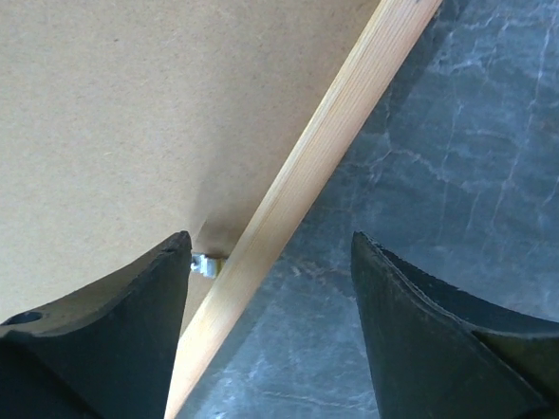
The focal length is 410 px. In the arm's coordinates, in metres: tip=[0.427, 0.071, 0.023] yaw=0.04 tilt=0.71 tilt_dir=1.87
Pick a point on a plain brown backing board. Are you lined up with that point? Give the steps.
Plain brown backing board: at (100, 92)
Spot straight below the gripper: (274, 234)
Gap right in the image ≈ -0.068 m
Gap up in the image ≈ 0.054 m
Image right, in the arm's axes = (cos(yaw), sin(yaw)) = (cos(0.04), sin(0.04)) = (0.999, 0.040)
Image up, in the arm's axes = (-sin(yaw), cos(yaw)) = (-0.040, 0.999)
Move = gap right × image right + gap up × image up = -0.068 × (0.999, 0.040) + 0.054 × (-0.040, 0.999) = (-0.070, 0.051) m
Target = tip + move = (0.427, 0.071) + (-0.070, 0.051) = (0.357, 0.122) m
Length of the move = √((-0.070)² + 0.051²) = 0.087 m
Lined up (within 0.02 m)? 0.087 ≥ 0.02, so no
